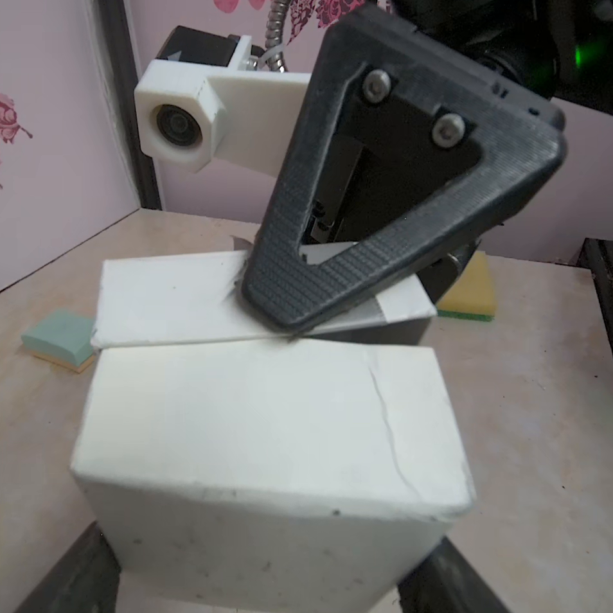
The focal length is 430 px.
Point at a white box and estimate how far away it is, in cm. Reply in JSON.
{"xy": [270, 468], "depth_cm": 7.0}
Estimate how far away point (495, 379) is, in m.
0.399
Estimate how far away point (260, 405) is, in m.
0.078
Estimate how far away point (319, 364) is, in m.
0.083
